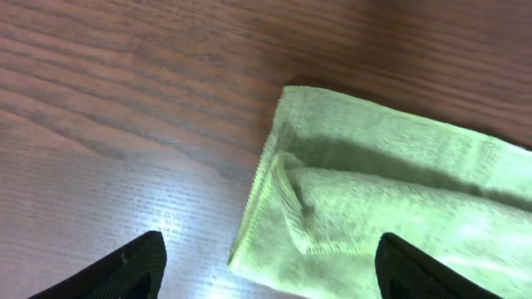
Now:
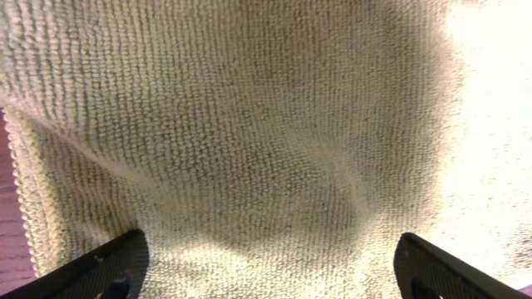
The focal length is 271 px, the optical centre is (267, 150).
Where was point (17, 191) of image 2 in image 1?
[252, 192]
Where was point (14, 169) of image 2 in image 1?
[255, 183]
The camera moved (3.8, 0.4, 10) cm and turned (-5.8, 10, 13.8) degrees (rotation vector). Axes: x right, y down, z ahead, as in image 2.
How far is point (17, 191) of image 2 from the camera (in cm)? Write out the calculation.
Match in image 1: (252, 192)
Lens distortion: small
Corrected for the turn = (252, 192) rotated by (5.8, -10, -13.8) degrees = (212, 173)
Disparity in x = 212 - 17 = 195 px
Pixels from centre = 212 - 267 = -55 px
Depth = (focal length · move right - pixels from centre · move ahead) / disparity = (271 · 3.8 - (-55) · 10) / 195 = (1029.8 - (-550)) / 195 = 1579.8 / 195 = 8.1 cm
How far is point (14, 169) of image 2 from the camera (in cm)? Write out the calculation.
Match in image 1: (255, 183)
Lens distortion: small
Corrected for the turn = (255, 183) rotated by (5.8, -10, -13.8) degrees = (213, 164)
Disparity in x = 213 - 14 = 199 px
Pixels from centre = 213 - 267 = -54 px
Depth = (focal length · move right - pixels from centre · move ahead) / disparity = (271 · 3.8 - (-54) · 10) / 199 = (1029.8 - (-540)) / 199 = 1569.8 / 199 = 7.9 cm
